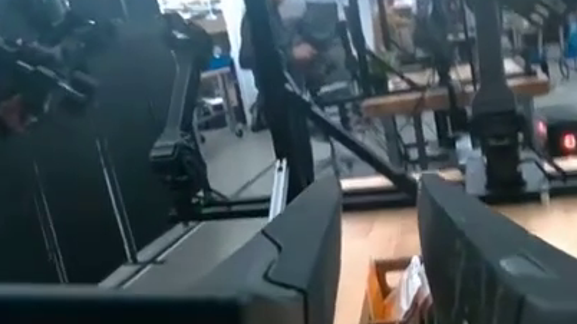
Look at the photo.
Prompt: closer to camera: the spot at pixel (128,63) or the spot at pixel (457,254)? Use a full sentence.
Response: Of the spot at pixel (128,63) and the spot at pixel (457,254), the lower depth value goes to the spot at pixel (457,254).

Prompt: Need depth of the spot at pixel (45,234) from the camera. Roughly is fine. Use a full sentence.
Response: The distance between the camera and the spot at pixel (45,234) comes out to 246cm.

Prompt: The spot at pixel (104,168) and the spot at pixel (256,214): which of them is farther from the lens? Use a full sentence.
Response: Comparing the spot at pixel (256,214) and the spot at pixel (104,168), the more distant object is the spot at pixel (104,168).

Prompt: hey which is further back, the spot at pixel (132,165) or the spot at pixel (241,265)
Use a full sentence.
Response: Out of the spot at pixel (132,165) and the spot at pixel (241,265), the one further from the camera is the spot at pixel (132,165).

